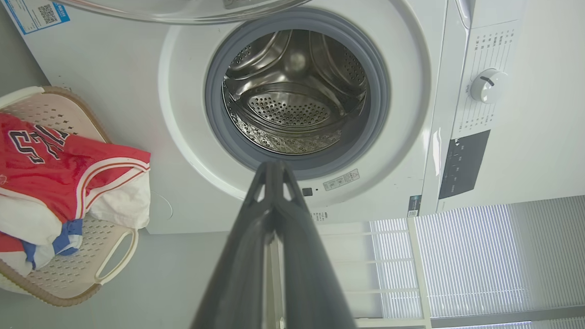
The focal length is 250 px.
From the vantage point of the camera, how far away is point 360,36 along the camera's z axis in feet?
1.284

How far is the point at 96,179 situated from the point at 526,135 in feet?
2.768

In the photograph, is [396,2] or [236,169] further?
[236,169]

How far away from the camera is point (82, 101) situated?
38.6 centimetres

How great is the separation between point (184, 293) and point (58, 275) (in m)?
0.525

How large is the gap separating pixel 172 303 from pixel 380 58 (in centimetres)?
89.8

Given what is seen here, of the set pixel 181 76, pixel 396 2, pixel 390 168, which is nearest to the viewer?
pixel 396 2

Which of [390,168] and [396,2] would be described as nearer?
[396,2]

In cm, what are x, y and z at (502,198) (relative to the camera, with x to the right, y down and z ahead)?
(50.1, 8.1, 59.7)

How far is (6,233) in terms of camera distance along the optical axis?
313 mm

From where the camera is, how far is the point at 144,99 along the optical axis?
0.448 metres

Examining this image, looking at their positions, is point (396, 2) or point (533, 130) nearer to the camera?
point (396, 2)

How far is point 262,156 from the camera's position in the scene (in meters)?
0.545

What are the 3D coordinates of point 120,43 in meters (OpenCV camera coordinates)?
(-0.291, -0.204, 0.391)

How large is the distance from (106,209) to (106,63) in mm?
282

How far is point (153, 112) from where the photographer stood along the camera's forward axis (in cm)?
46.3

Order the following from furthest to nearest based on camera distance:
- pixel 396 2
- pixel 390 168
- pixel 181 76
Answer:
1. pixel 390 168
2. pixel 181 76
3. pixel 396 2

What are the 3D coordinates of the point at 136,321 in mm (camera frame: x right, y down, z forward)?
(-408, 413, 640)

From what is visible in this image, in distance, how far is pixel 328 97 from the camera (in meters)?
0.464

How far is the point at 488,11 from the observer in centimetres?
35.0

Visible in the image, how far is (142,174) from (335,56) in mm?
439

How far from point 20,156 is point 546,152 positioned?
38.95 inches

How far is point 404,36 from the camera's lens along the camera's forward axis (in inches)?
15.03
